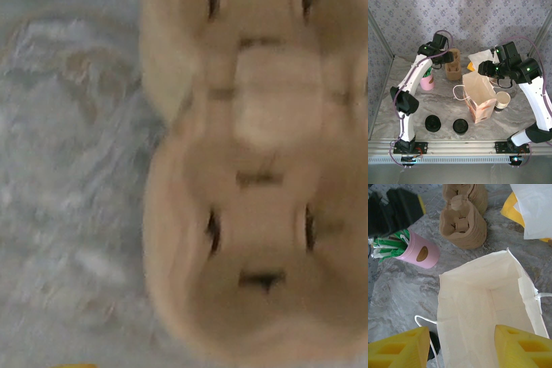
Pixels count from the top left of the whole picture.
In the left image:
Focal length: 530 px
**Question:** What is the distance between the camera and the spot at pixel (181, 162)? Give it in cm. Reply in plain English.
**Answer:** The z-distance from the camera to the spot at pixel (181, 162) is 20 centimeters.

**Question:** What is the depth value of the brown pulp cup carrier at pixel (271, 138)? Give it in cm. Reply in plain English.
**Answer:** From the viewpoint of this photo, the brown pulp cup carrier at pixel (271, 138) is 21 centimeters away.

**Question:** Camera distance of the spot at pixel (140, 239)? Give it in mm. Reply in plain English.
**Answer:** Seen from the camera, the spot at pixel (140, 239) lies at a depth of 336 millimeters.

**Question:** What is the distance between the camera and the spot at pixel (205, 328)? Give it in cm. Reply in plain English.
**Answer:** The distance between the lens and the spot at pixel (205, 328) is 20 centimeters.

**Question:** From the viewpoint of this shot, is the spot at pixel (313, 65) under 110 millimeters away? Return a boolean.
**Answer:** False

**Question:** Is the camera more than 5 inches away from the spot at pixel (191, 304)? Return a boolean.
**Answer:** True

